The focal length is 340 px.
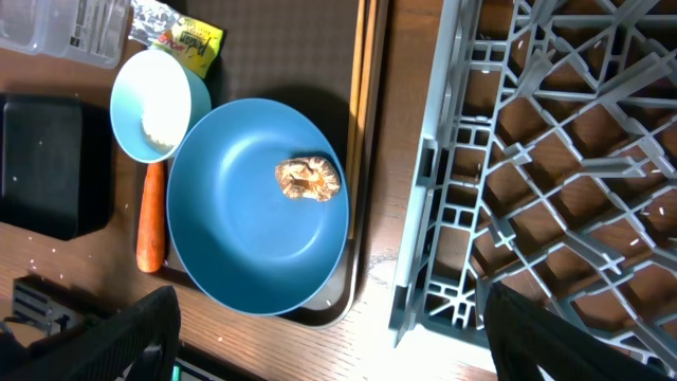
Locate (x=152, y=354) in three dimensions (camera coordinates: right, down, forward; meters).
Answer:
(-0.045, 0.040, 0.083)

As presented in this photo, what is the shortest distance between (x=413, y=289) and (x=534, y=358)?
18.7 cm

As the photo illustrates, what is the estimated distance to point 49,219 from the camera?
1.676ft

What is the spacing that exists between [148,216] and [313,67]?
0.852ft

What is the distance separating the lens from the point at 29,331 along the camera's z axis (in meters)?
0.53

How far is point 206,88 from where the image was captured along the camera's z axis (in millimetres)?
391

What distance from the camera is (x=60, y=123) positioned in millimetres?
491

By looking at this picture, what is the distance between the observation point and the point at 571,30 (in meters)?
0.26

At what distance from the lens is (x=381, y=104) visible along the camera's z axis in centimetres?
31.9

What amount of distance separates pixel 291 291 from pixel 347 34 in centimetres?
25.2

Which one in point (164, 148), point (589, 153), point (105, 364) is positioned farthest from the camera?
point (164, 148)

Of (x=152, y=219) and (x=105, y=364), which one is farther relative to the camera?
(x=152, y=219)

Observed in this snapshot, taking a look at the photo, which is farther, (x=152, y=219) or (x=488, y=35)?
(x=152, y=219)

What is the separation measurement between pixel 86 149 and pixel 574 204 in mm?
527

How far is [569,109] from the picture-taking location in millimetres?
261

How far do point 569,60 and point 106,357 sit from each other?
313 millimetres

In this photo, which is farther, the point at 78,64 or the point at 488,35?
the point at 78,64

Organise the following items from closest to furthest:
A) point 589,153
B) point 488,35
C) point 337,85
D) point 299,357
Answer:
1. point 589,153
2. point 488,35
3. point 337,85
4. point 299,357

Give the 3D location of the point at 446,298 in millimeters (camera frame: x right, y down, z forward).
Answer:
(95, 94, 292)

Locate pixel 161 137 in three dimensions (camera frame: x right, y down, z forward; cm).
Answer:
(-20.6, -6.1, 40.5)

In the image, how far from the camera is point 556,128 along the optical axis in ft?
0.82

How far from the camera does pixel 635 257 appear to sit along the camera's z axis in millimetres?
251

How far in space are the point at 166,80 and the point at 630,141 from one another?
43.9 centimetres
